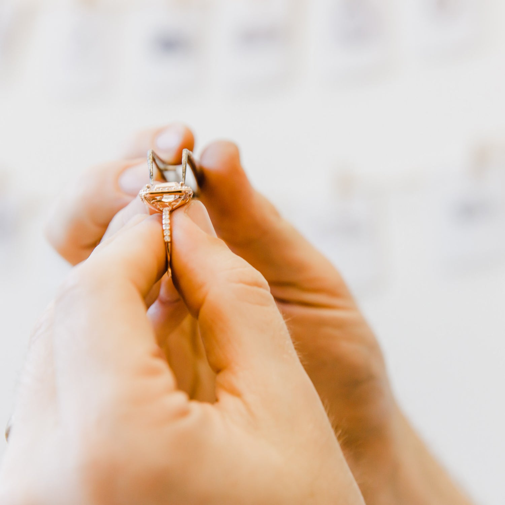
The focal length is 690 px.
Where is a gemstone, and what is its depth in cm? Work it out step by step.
Location: (166, 196)
Opposite edges: (140, 197), (192, 194)
Size in pixels = √((192 − 140)² + (197 − 194)²) = 52 px
True size ≈ 1.4 cm
Distance = focal length × true size / size in pixels = 690 × 1.4 / 52 = 18.6 cm
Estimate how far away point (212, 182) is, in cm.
22.6
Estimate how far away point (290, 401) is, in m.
0.159
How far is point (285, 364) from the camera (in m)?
0.164
